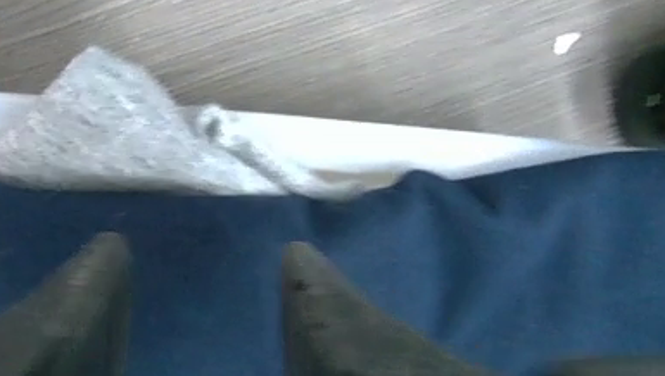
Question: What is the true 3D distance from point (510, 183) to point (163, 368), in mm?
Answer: approx. 102 millimetres

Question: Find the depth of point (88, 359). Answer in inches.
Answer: approx. 4.0 inches

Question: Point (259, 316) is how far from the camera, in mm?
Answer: approx. 183 millimetres

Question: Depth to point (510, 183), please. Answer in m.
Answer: approx. 0.206 metres

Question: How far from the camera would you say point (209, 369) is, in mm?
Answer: approx. 179 millimetres

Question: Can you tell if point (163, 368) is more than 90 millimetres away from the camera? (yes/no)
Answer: yes

